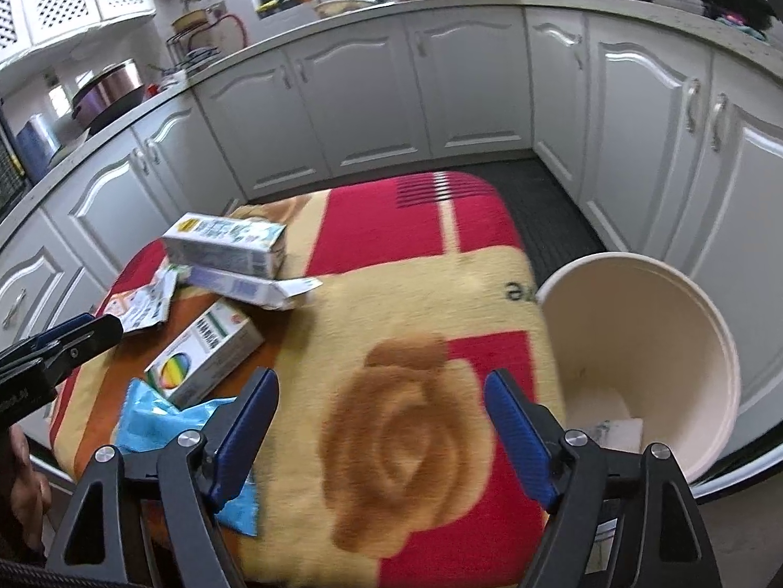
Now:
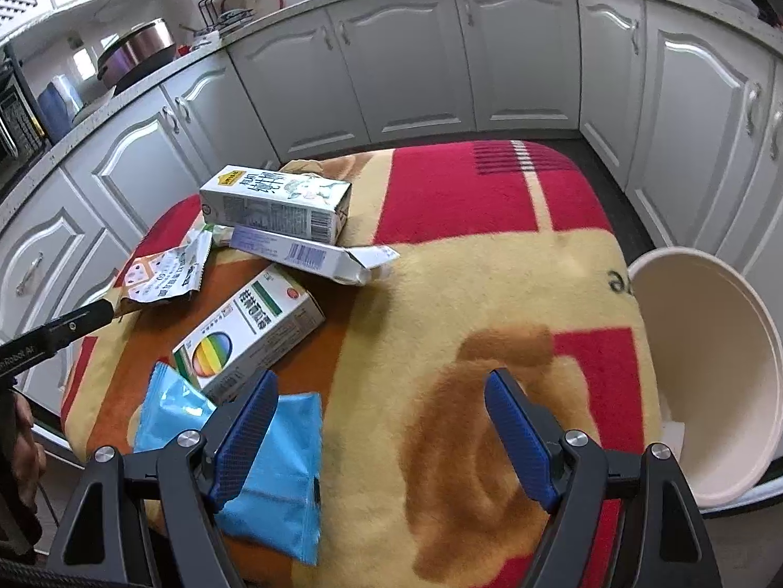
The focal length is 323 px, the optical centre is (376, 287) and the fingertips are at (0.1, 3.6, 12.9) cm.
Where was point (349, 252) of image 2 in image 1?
[275, 284]
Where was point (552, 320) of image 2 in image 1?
[448, 329]
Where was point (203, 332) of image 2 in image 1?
[168, 354]
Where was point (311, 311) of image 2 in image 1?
[252, 333]
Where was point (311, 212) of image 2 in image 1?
[251, 252]
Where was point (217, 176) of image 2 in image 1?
[178, 223]
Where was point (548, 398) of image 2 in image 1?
[442, 395]
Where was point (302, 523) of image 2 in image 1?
[243, 500]
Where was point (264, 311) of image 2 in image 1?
[215, 334]
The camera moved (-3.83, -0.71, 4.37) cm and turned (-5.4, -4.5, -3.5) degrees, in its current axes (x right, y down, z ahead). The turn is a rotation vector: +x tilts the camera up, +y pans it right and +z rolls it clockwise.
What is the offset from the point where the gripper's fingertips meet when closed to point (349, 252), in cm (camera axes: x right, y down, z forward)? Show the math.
Match in image 1: (275, 284)
Lens distortion: too large to triangulate
Depth by eye: about 18.4 cm
Right of the camera = (x - centre x) * depth / focal length = (349 - 376) * 18.4 / 323 = -1.5 cm
Down from the camera = (y - centre y) * depth / focal length = (252 - 287) * 18.4 / 323 = -2.0 cm
Offset = (right, down, depth) - fingertips = (-1.5, -2.0, 18.4) - (0.1, 3.6, 12.9) = (-1.6, -5.6, 5.5) cm
Between the fingers? no
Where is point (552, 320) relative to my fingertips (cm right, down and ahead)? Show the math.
Match in image 1: (448, 329)
Lens distortion: too large to triangulate
Depth by eye: about 16.7 cm
Right of the camera: about 10.2 cm
Down from the camera: about 1.9 cm
Offset = (right, down, depth) - fingertips = (10.2, 1.9, 16.7) - (0.1, 3.6, 12.9) = (10.1, -1.7, 3.8) cm
Between the fingers? no
